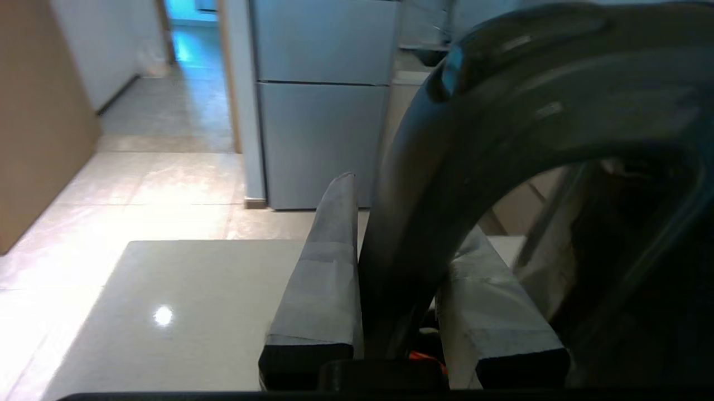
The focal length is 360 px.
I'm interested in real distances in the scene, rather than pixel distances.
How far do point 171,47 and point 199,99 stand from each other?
1001 millimetres

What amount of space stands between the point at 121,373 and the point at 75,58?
2.46 m

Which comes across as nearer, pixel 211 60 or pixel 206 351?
pixel 206 351

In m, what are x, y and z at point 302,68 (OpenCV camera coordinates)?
(-0.263, -0.643, 1.693)

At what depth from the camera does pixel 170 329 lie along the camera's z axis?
614mm

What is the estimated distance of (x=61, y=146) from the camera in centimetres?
209.6

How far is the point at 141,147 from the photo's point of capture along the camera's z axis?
2.55 metres

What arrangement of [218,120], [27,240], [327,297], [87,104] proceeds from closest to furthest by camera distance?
[327,297]
[27,240]
[87,104]
[218,120]

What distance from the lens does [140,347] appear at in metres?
0.59

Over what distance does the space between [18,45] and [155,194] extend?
947 millimetres

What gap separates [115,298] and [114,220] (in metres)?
1.59

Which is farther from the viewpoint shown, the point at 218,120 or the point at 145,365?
the point at 218,120

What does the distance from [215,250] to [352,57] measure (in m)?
1.23

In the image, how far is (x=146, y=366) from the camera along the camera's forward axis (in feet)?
1.85

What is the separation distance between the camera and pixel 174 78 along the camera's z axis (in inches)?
140.13

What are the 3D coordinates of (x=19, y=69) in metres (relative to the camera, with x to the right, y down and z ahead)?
(-1.687, -0.681, 1.790)

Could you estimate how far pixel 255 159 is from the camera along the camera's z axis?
6.559ft

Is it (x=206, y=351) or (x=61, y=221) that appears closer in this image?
(x=206, y=351)

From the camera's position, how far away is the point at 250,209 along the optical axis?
213.3cm

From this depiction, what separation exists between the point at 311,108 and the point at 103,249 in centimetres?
126.2

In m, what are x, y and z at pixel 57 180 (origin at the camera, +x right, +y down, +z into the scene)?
(-1.737, -0.149, 2.069)

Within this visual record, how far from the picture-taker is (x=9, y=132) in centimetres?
174.0

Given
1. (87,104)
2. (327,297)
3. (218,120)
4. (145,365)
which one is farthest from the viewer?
(218,120)
